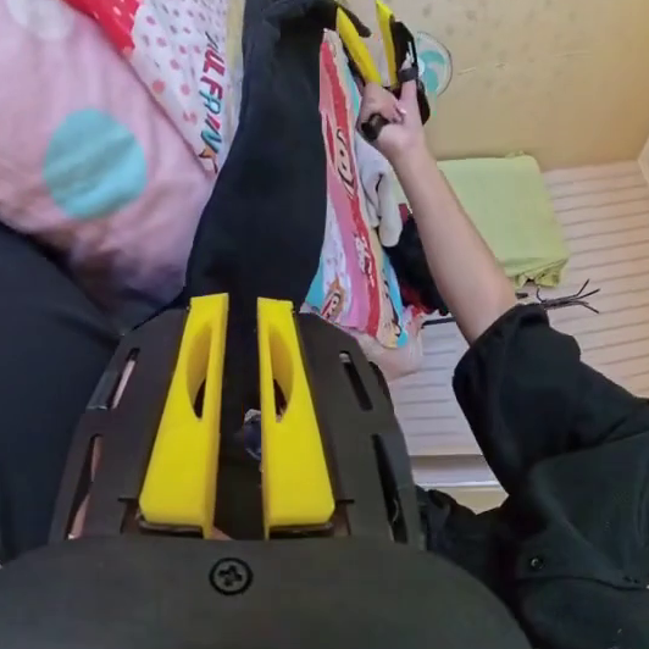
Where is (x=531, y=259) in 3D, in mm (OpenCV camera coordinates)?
(1593, -463, 2397)

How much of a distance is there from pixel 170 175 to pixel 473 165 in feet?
9.73

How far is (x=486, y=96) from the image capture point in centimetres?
195.2

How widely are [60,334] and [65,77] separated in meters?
0.14

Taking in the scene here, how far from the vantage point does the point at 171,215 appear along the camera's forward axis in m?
0.21

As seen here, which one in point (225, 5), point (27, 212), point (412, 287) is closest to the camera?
point (27, 212)

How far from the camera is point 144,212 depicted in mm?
189

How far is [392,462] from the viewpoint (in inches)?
3.05

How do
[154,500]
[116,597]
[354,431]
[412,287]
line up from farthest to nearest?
1. [412,287]
2. [354,431]
3. [154,500]
4. [116,597]

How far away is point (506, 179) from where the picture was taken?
250.0 cm

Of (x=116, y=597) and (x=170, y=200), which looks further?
(x=170, y=200)

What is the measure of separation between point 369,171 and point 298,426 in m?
0.92

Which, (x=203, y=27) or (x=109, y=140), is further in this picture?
(x=203, y=27)

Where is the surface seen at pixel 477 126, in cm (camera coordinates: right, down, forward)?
(121.6, -143.0, 224.0)

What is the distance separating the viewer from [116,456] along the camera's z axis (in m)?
0.06

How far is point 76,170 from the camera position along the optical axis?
14.0 centimetres

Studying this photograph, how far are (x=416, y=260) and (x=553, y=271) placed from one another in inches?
85.09

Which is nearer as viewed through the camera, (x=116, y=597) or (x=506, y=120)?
(x=116, y=597)

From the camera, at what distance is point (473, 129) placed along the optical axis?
2.28m

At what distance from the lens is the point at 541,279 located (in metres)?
2.55

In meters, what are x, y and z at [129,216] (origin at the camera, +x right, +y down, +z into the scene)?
(-0.118, -0.067, 0.182)

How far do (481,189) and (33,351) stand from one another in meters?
2.97

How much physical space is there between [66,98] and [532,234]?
2.94 m
